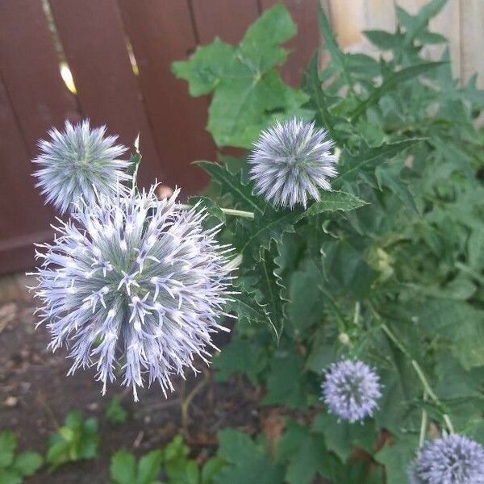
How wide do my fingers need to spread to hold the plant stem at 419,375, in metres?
0.004m
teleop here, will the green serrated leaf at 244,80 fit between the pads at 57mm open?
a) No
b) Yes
a) No
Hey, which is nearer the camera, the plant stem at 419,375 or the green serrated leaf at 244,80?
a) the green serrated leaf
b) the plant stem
b) the plant stem
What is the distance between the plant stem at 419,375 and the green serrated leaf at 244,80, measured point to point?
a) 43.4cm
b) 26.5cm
b) 26.5cm
